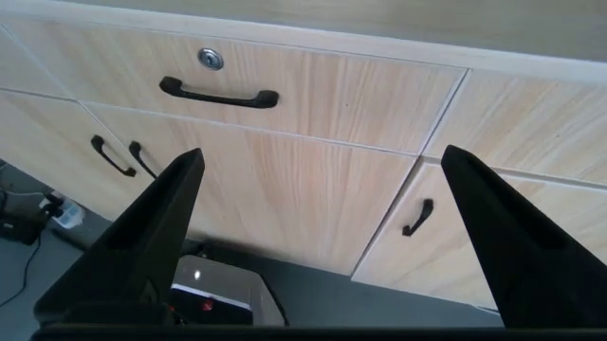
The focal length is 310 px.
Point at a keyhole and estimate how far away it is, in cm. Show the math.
Pixel: (210, 58)
Opposite edges: (198, 51), (223, 66)
Size in the image = sqrt((223 - 198)^2 + (66 - 51)^2) = 29 px
True size ≈ 2.5 cm
Distance from the camera = focal length * true size / size in the image = 310 * 2.5 / 29 = 26.7 cm
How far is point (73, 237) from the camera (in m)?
1.072
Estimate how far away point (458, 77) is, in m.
0.253
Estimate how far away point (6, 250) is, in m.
1.046
